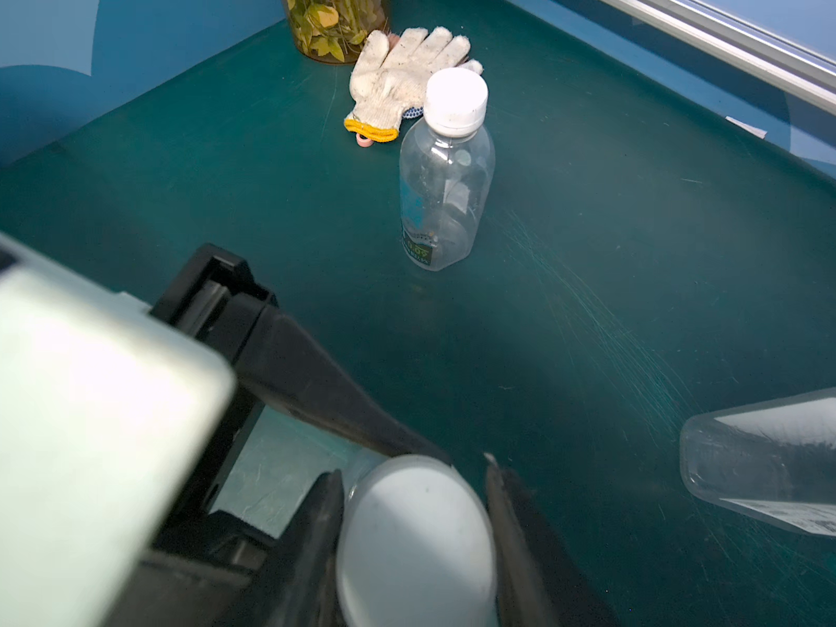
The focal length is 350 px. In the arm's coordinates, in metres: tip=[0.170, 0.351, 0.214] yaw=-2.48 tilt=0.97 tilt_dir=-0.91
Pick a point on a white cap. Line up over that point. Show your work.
White cap: at (414, 543)
Where the gripper would land: (406, 494)
Error right in the image ≈ 0.001 m
Error up in the image ≈ -0.010 m
Image right, in the arm's axes = (cos(yaw), sin(yaw)) = (cos(-2.48), sin(-2.48)) = (-0.789, -0.614)
Image up, in the arm's axes = (-sin(yaw), cos(yaw)) = (0.614, -0.789)
Move = error right · image right + error up · image up = 0.001 · (-0.789, -0.614) + (-0.010) · (0.614, -0.789) = (-0.007, 0.007) m
Target = tip + move = (0.170, 0.351) + (-0.007, 0.007) = (0.163, 0.358) m
Distance to move = √((-0.007)² + 0.007²) = 0.010 m
Already lined up (within 0.02 m)? 0.010 < 0.02, so yes
